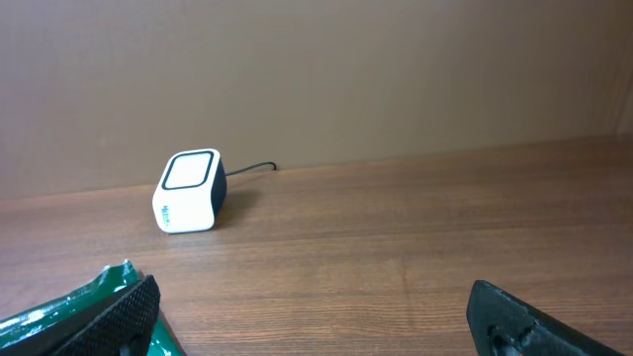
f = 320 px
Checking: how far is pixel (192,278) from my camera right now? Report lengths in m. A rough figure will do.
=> Approximately 0.38 m
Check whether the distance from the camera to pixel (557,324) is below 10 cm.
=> Yes
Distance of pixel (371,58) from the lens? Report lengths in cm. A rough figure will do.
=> Approximately 54 cm
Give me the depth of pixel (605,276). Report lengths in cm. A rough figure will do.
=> Approximately 30 cm
